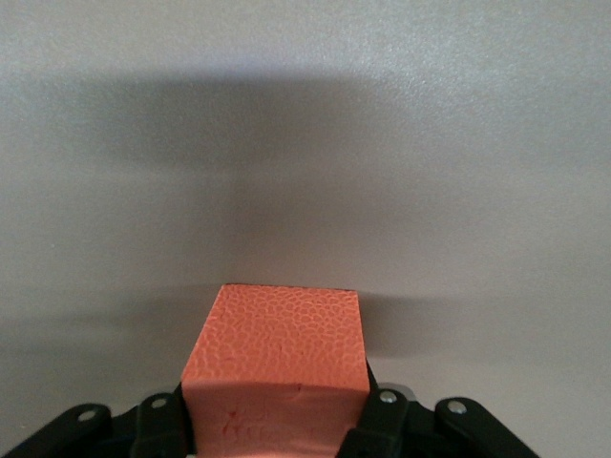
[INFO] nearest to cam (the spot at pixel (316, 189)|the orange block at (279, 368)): orange block at (279, 368)
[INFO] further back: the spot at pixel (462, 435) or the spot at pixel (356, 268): spot at pixel (356, 268)
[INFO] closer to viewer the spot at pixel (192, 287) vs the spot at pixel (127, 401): spot at pixel (192, 287)
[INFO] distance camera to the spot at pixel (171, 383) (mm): 183
